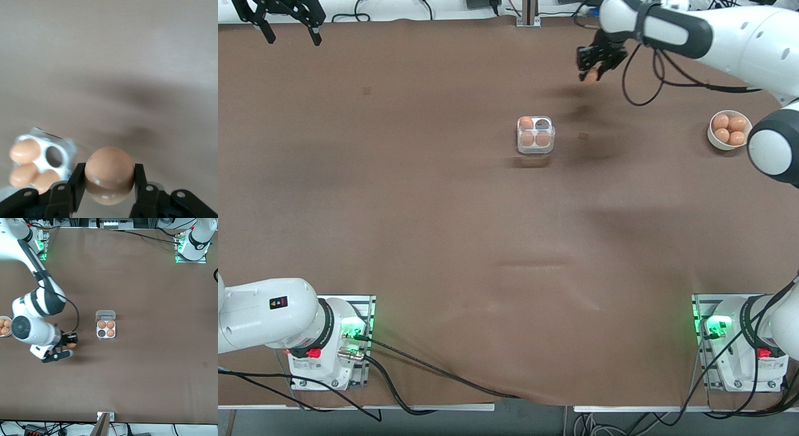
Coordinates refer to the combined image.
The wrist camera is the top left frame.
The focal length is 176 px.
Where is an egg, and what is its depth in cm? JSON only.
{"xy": [109, 174], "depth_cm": 13.3}
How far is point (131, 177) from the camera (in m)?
0.141
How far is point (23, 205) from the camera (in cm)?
9.9
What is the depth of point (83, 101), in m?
0.302
